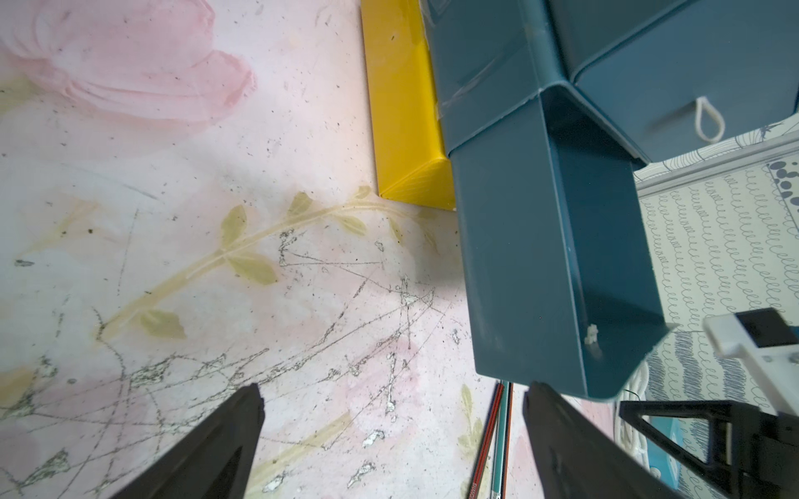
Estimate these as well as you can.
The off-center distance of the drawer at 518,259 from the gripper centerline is 6.4 cm to the right.
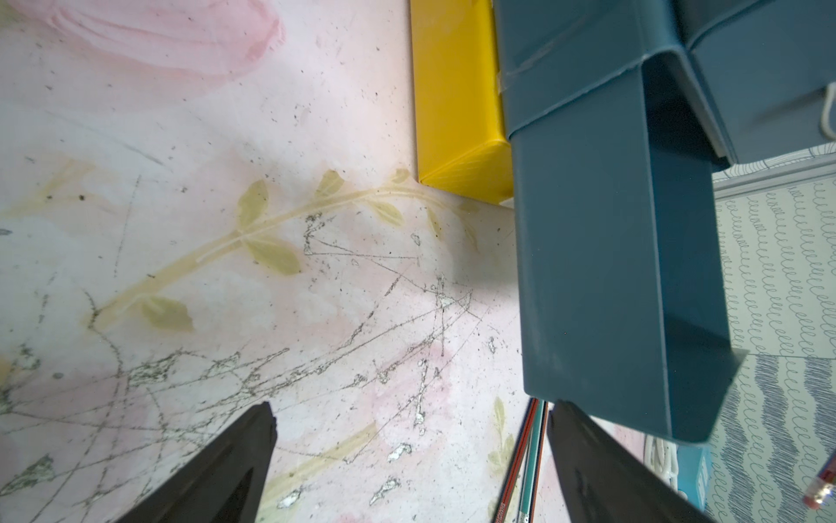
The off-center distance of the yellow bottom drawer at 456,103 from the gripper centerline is 2.9 cm to the right.
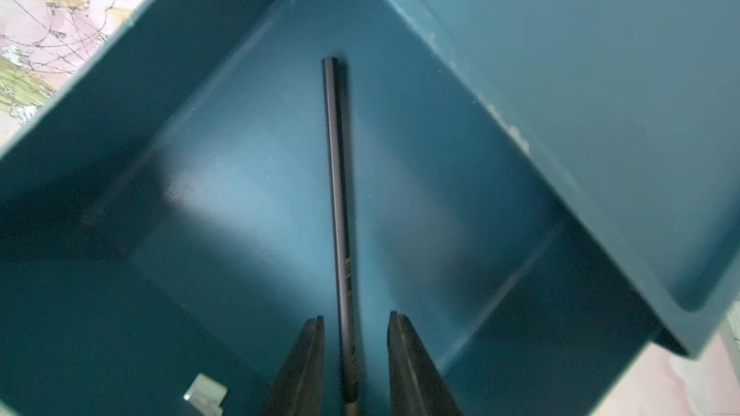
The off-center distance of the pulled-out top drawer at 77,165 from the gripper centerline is 10.0 cm to the left.
